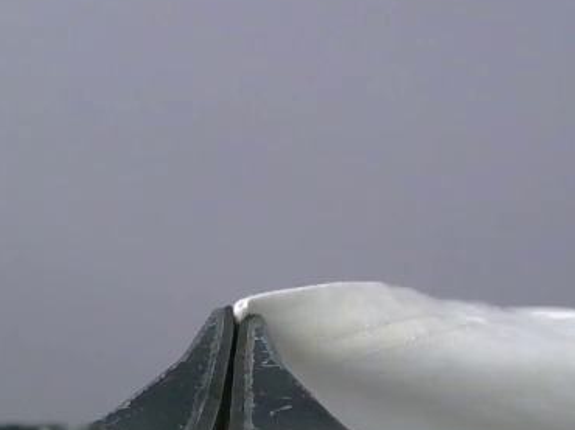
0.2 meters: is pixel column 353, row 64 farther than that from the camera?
Yes.
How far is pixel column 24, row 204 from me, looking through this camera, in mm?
I'd estimate 440 millimeters.
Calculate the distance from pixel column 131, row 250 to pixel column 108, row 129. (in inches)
3.6 inches or so.
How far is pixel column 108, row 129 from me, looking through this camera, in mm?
Roughly 423 millimeters from the viewpoint.
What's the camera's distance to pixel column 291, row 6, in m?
Depth: 0.398 meters.
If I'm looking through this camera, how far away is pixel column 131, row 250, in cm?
Roughly 45.2 centimeters.
